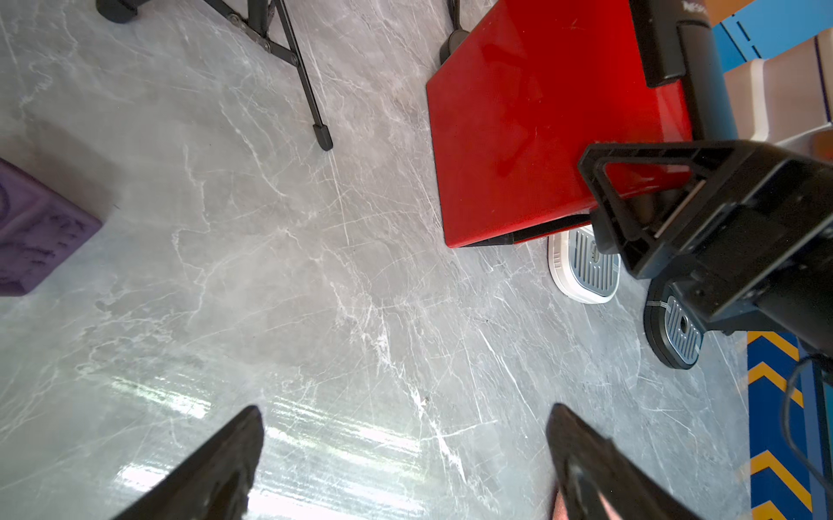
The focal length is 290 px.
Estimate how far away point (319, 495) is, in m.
0.225
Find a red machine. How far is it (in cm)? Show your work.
Location: (539, 89)
Opposite edges: (431, 130), (684, 99)
Span in the image = √((684 - 431)² + (130 - 99)²) = 255 px
Physical span ≈ 20.6 cm
Distance = focal length × physical span / span in the image = 290 × 20.6 / 255 = 23.4 cm
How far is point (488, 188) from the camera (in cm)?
25.7
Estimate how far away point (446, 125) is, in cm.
30.2
